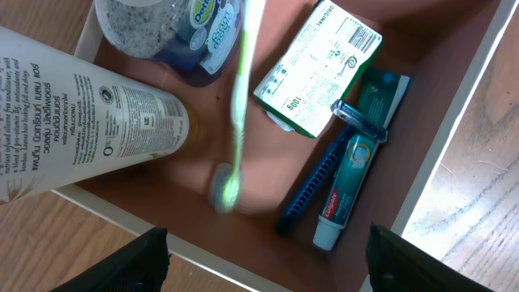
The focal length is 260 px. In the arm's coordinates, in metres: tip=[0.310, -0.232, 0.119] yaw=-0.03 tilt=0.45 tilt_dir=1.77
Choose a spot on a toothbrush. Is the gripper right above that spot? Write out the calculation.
Toothbrush: pixel (225, 179)
Spot straight below the gripper: (276, 184)
Gap right in the picture ≈ -0.044 m
Gap up in the picture ≈ 0.003 m
Picture right, in the arm's axes = (cos(yaw), sin(yaw)) = (cos(-0.03), sin(-0.03)) = (1.000, -0.030)
Picture up, in the arm's axes = (-sin(yaw), cos(yaw)) = (0.030, 1.000)
Move = gap right × picture right + gap up × picture up = -0.044 × (1.000, -0.030) + 0.003 × (0.030, 1.000) = (-0.044, 0.004) m
New position = tip + move = (0.310, -0.232) + (-0.044, 0.004) = (0.266, -0.228) m
Distance to move = √((-0.044)² + 0.004²) = 0.044 m
Lined up (within 0.02 m)? 0.044 ≥ 0.02, so no
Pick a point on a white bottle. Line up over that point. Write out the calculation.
White bottle: pixel (91, 122)
Spot straight below the gripper: (276, 184)
Gap right in the picture ≈ -0.072 m
Gap up in the picture ≈ 0.043 m
Picture right, in the arm's axes = (cos(yaw), sin(yaw)) = (cos(-0.03), sin(-0.03)) = (1.000, -0.030)
Picture up, in the arm's axes = (-sin(yaw), cos(yaw)) = (0.030, 1.000)
Move = gap right × picture right + gap up × picture up = -0.072 × (1.000, -0.030) + 0.043 × (0.030, 1.000) = (-0.071, 0.045) m
New position = tip + move = (0.310, -0.232) + (-0.071, 0.045) = (0.239, -0.187) m
Distance to move = √((-0.071)² + 0.045²) = 0.084 m
Lined up before the move (within 0.02 m)? 0.084 ≥ 0.02, so no
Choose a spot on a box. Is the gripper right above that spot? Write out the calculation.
Box: pixel (442, 35)
Spot straight below the gripper: (276, 184)
Gap right in the picture ≈ 0.112 m
Gap up in the picture ≈ 0.109 m
Picture right, in the arm's axes = (cos(yaw), sin(yaw)) = (cos(-0.03), sin(-0.03)) = (1.000, -0.030)
Picture up, in the arm's axes = (-sin(yaw), cos(yaw)) = (0.030, 1.000)
Move = gap right × picture right + gap up × picture up = 0.112 × (1.000, -0.030) + 0.109 × (0.030, 1.000) = (0.115, 0.106) m
New position = tip + move = (0.310, -0.232) + (0.115, 0.106) = (0.425, -0.126) m
Distance to move = √(0.115² + 0.106²) = 0.156 m
Lined up (within 0.02 m)? 0.156 ≥ 0.02, so no
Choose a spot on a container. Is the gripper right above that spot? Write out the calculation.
Container: pixel (179, 32)
Spot straight below the gripper: (276, 184)
Gap right in the picture ≈ -0.047 m
Gap up in the picture ≈ 0.091 m
Picture right, in the arm's axes = (cos(yaw), sin(yaw)) = (cos(-0.03), sin(-0.03)) = (1.000, -0.030)
Picture up, in the arm's axes = (-sin(yaw), cos(yaw)) = (0.030, 1.000)
Move = gap right × picture right + gap up × picture up = -0.047 × (1.000, -0.030) + 0.091 × (0.030, 1.000) = (-0.044, 0.092) m
New position = tip + move = (0.310, -0.232) + (-0.044, 0.092) = (0.266, -0.140) m
Distance to move = √((-0.044)² + 0.092²) = 0.102 m
Lined up (within 0.02 m)? 0.102 ≥ 0.02, so no
